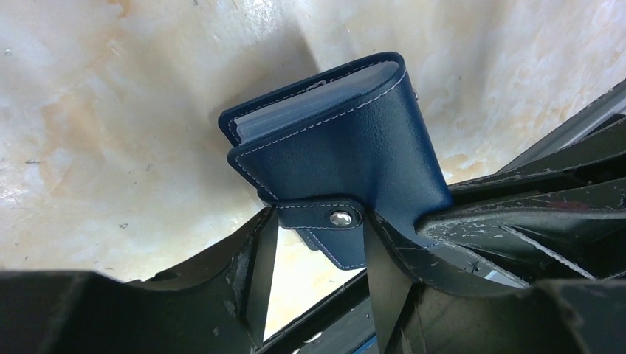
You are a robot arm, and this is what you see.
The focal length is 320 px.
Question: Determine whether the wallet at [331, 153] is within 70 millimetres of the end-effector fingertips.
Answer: Yes.

